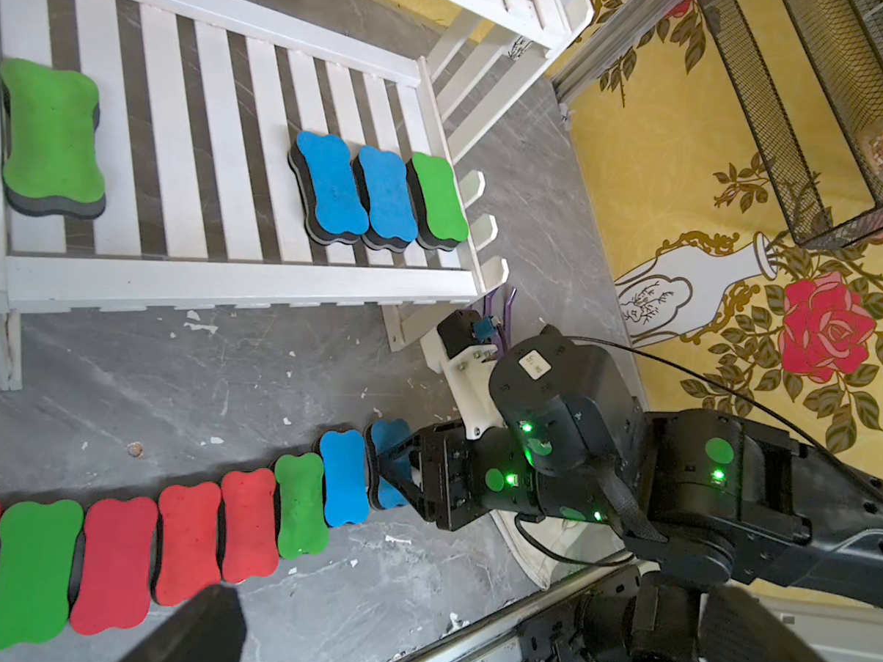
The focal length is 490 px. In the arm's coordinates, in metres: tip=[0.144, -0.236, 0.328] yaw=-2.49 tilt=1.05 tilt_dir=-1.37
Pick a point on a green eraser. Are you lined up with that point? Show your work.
Green eraser: at (53, 134)
Going straight down, the gripper lands at: (174, 588)
Gap right in the picture ≈ -0.116 m
Gap up in the picture ≈ 0.187 m
Picture right, in the arm's axes = (cos(yaw), sin(yaw)) = (cos(-2.49), sin(-2.49)) = (-0.795, -0.606)
Picture up, in the arm's axes = (-sin(yaw), cos(yaw)) = (0.606, -0.795)
Move = gap right × picture right + gap up × picture up = -0.116 × (-0.795, -0.606) + 0.187 × (0.606, -0.795) = (0.206, -0.078) m
Target = tip + move = (0.144, -0.236) + (0.206, -0.078) = (0.350, -0.314) m
Distance to move = √(0.206² + (-0.078)²) = 0.220 m
Lined up (within 0.02 m)? 0.220 ≥ 0.02, so no
